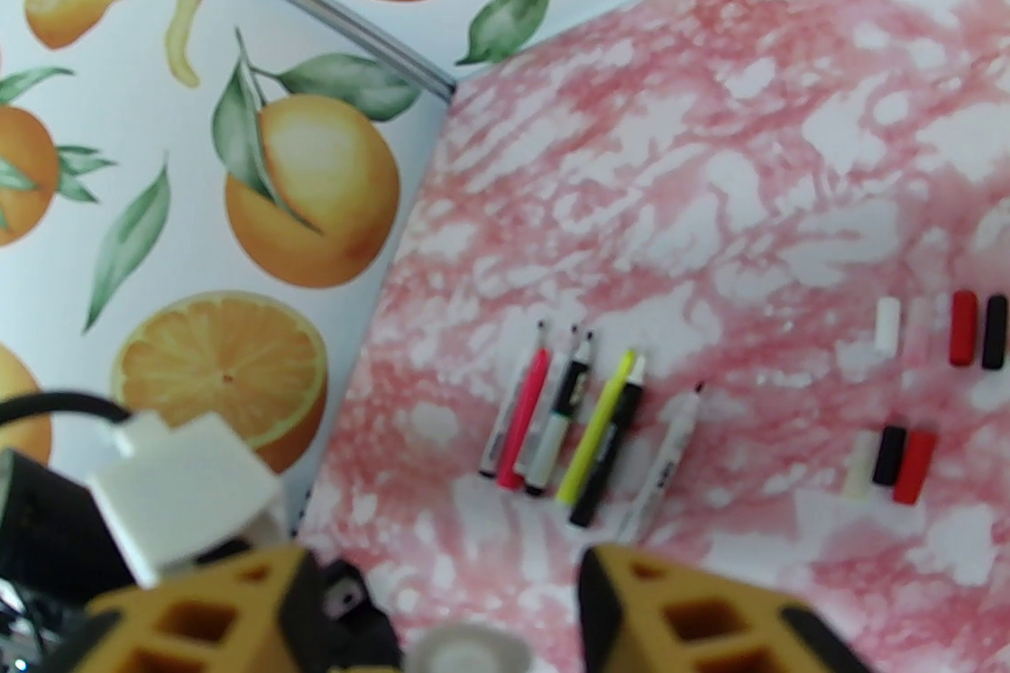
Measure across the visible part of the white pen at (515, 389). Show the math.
Actual size ~ 14.0 cm
Edge pixels: (484, 476), (541, 319)
Size in the image = sqrt((541 - 484)**2 + (476 - 319)**2) = 167 px
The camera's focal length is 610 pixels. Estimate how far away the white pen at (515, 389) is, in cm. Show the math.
Depth = focal length * actual size / size in the image = 610 * 14.0 / 167 = 51.1 cm
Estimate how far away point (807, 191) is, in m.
0.346
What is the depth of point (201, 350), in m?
0.736
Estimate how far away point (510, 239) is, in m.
0.602
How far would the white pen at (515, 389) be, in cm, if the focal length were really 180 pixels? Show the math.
Depth = focal length * actual size / size in the image = 180 * 14.0 / 167 = 15.1 cm
